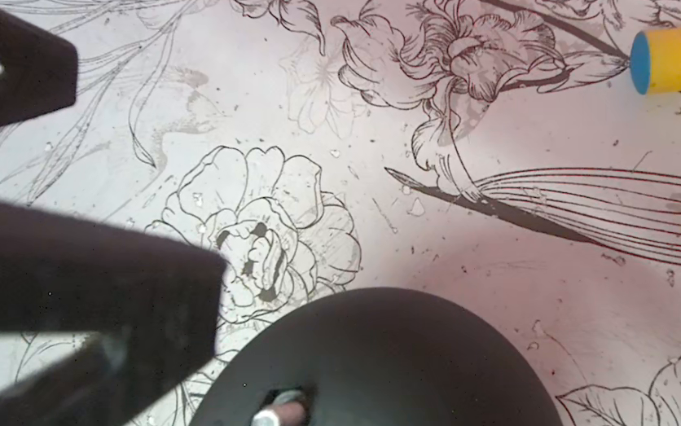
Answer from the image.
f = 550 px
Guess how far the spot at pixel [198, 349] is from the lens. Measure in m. Approximately 0.073 meters.
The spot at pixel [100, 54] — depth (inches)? Approximately 12.6 inches.
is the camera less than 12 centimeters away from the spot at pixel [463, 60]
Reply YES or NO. NO.
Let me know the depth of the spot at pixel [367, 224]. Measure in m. Approximately 0.253 meters.
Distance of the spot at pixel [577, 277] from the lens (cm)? Approximately 21.8 centimeters.
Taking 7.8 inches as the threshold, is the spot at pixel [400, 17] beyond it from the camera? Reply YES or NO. YES.
